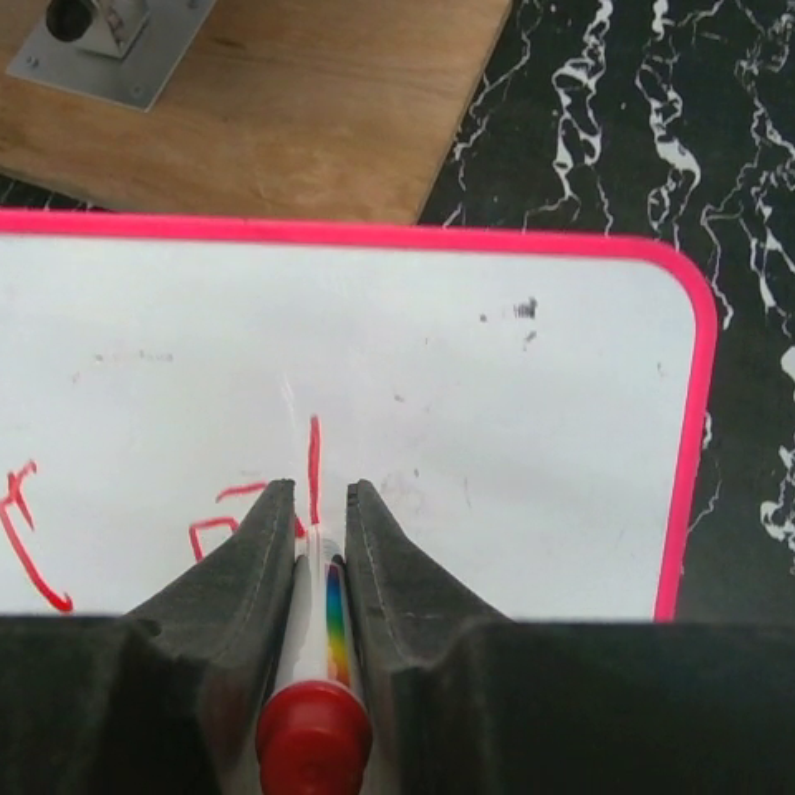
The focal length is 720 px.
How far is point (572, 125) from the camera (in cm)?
40.7
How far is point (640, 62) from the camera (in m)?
0.420
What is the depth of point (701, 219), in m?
0.379
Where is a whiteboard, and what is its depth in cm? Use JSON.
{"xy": [77, 371], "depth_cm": 18.0}
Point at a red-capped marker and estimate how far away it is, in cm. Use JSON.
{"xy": [315, 727], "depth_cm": 7.5}
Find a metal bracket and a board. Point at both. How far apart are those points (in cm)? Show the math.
Metal bracket: pixel (106, 45), depth: about 41.9 cm
Board: pixel (305, 78), depth: about 41.7 cm
Gap in the image plane: about 11.9 cm
Depth gap = 41.9 - 41.7 = 0.2 cm
Distance = sqrt(gap in the image plane^2 + depth gap^2) = sqrt(11.9^2 + 0.2^2) = 11.9 cm
